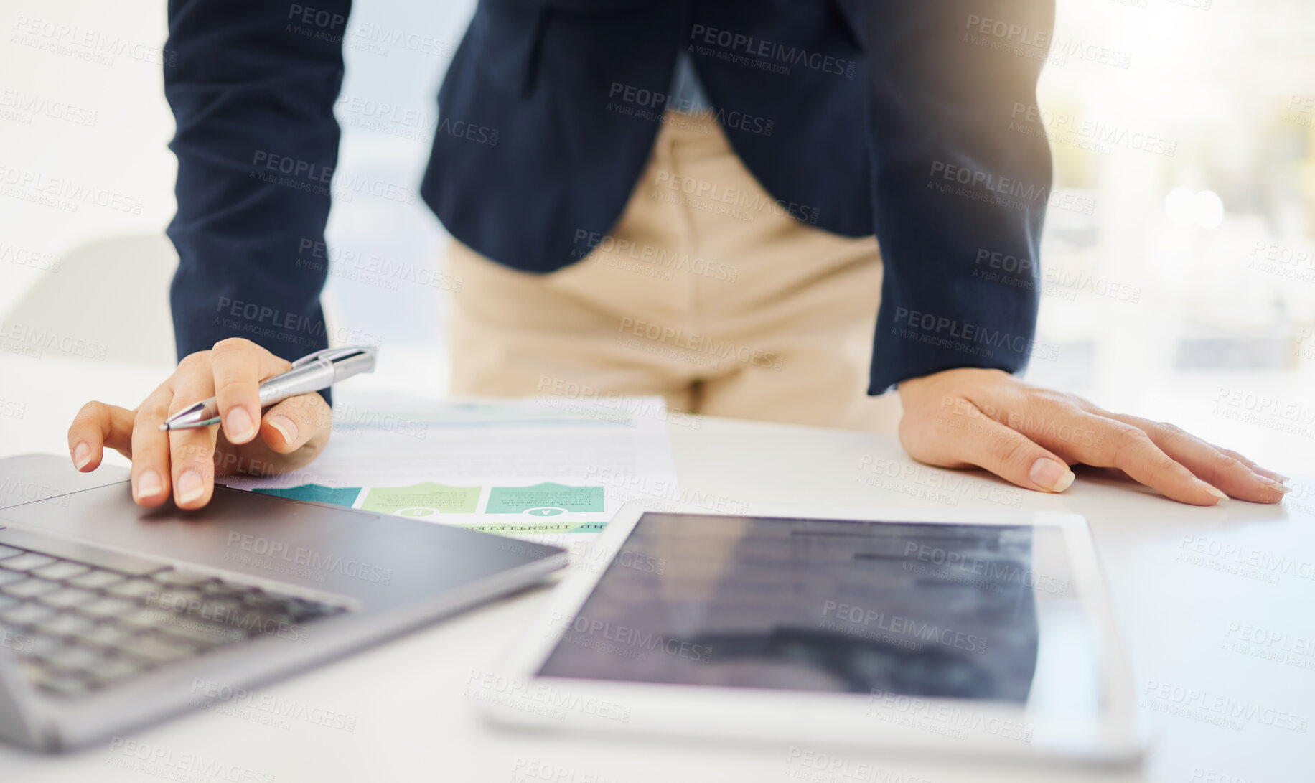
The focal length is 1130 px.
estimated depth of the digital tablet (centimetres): 36.0
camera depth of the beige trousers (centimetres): 79.3
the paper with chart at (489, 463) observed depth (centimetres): 57.0
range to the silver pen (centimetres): 55.0
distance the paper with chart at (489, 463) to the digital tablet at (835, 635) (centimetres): 25.6
